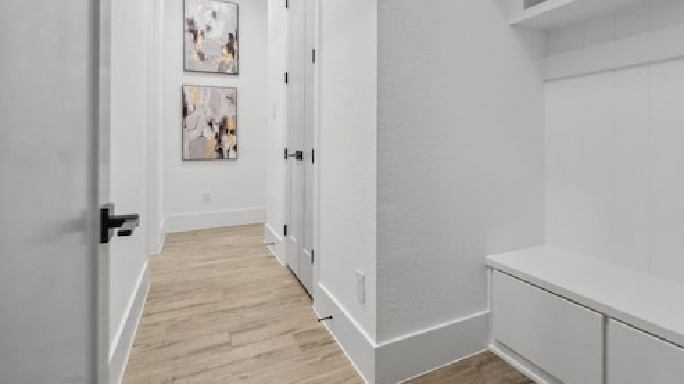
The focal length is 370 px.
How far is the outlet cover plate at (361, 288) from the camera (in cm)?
167.5
